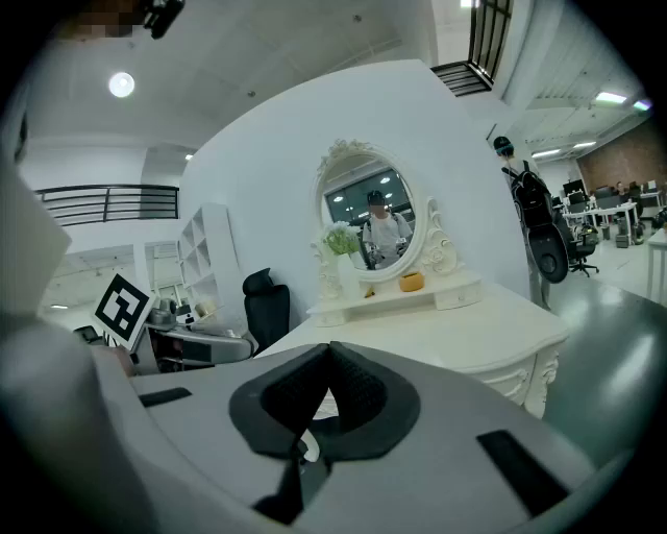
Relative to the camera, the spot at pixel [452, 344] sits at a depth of 0.321 metres.
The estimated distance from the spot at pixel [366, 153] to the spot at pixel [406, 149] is 0.187 metres.
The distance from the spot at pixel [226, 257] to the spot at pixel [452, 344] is 1.547 metres.
